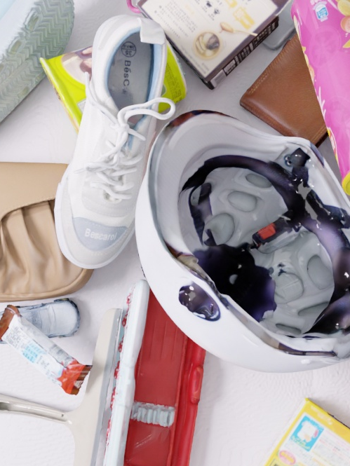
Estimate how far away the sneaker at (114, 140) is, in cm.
59.3
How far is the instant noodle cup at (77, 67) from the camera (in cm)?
67.0
